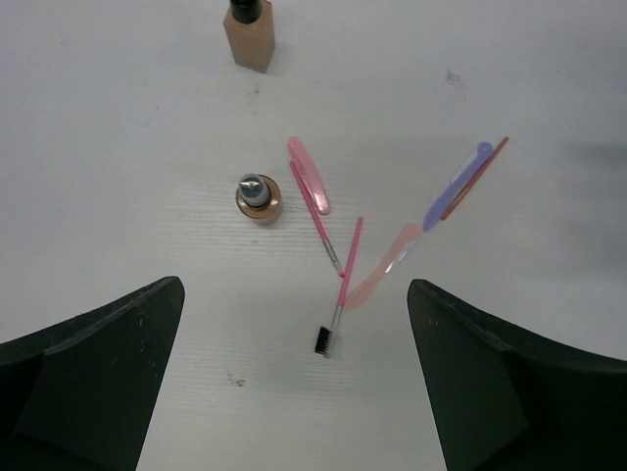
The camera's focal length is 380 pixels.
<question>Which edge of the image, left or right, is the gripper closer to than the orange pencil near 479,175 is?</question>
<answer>Left.</answer>
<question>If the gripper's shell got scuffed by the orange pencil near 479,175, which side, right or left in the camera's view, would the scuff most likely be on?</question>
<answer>Right.</answer>
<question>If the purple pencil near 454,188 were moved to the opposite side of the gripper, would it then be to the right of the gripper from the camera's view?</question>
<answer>No.</answer>
